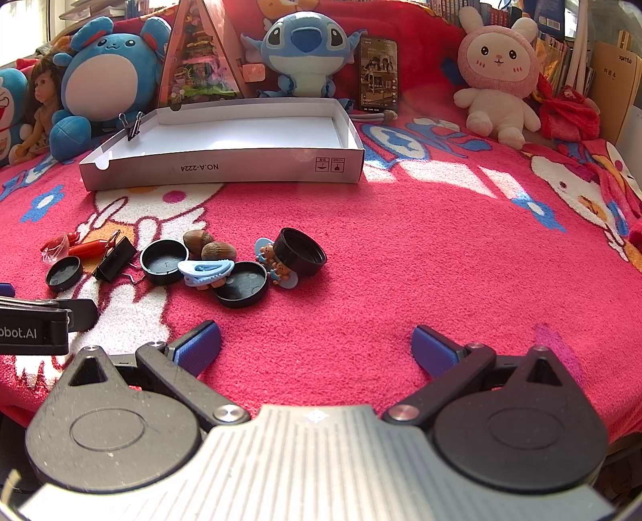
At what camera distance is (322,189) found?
0.872 feet

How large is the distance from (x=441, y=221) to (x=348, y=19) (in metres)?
0.478

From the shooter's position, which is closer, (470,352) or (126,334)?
(470,352)

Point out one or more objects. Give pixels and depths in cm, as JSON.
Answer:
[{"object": "phone", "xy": [378, 74], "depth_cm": 48.0}, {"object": "pink rabbit plush", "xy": [498, 79], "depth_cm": 39.8}, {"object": "bear charm", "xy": [277, 264], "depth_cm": 17.8}]

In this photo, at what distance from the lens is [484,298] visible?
0.563 feet

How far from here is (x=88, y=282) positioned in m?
0.164

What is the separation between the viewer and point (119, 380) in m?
0.060

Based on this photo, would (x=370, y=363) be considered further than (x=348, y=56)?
No

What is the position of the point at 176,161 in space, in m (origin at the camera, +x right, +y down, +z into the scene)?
(-0.130, -0.087, 0.246)

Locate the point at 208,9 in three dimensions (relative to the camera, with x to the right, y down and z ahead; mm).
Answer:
(-173, -393, 333)

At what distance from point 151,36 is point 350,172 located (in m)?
0.464

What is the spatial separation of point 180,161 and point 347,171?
0.511ft

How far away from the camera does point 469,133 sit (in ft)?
1.446

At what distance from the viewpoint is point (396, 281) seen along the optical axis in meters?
0.184

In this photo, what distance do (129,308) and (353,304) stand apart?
5.30 inches

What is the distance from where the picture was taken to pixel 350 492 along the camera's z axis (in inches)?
1.41

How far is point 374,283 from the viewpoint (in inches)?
7.21

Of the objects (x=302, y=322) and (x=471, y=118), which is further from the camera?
(x=471, y=118)
